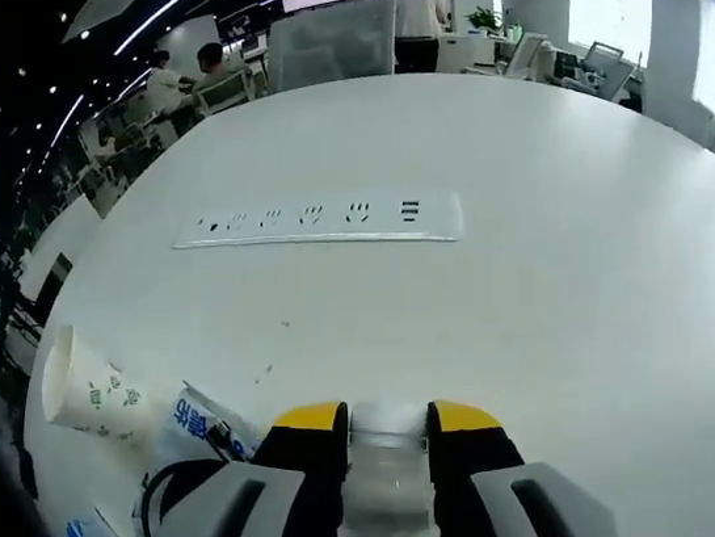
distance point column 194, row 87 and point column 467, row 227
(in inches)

111.5 in.

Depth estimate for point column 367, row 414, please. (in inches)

5.3 in.

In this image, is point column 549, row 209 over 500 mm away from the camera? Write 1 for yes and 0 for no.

0

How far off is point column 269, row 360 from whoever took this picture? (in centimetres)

16.6 cm.

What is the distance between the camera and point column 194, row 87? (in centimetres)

183.8 cm.

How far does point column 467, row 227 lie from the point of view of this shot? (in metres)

0.205 m.

